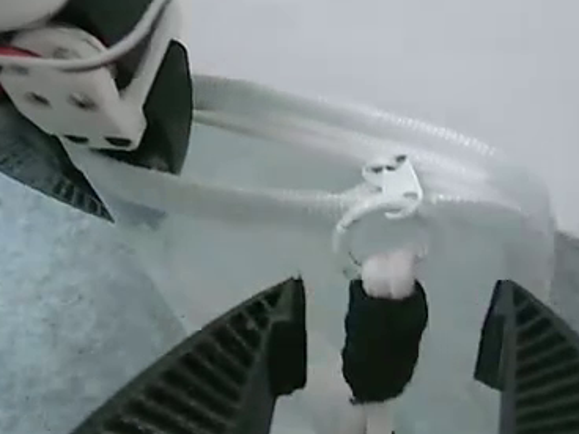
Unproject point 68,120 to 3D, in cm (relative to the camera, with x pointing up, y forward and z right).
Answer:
(2.3, 17.5, -5.2)

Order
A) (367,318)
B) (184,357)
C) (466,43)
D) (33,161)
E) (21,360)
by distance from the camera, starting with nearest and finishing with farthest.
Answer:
1. (184,357)
2. (367,318)
3. (33,161)
4. (21,360)
5. (466,43)

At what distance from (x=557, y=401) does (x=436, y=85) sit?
437mm

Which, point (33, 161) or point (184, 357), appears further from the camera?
point (33, 161)

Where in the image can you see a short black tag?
[384, 342]

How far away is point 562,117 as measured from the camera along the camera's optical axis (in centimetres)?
44.3

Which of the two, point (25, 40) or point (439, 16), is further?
point (439, 16)

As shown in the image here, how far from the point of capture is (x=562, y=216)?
46.8 centimetres

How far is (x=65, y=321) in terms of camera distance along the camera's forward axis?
0.41 m

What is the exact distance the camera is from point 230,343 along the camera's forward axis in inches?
4.47

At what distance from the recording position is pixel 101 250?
0.47 meters

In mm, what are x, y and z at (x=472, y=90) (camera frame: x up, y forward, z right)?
(89, 487, 129)

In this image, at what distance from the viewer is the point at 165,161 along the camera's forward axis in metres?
0.19

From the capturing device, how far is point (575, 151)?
0.45m

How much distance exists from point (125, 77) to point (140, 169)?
0.094 feet

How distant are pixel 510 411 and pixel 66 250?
0.41 metres

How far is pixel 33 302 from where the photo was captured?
16.91 inches

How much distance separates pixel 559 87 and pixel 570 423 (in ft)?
1.27
